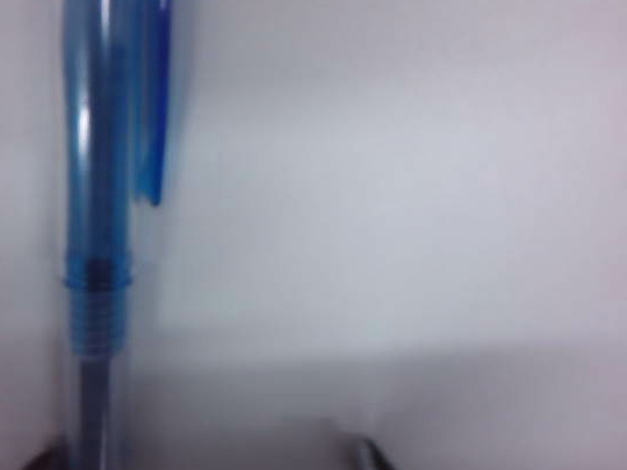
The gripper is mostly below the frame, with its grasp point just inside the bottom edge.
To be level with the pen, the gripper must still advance 2 cm.
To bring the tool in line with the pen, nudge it left.
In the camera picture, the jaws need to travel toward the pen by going up.
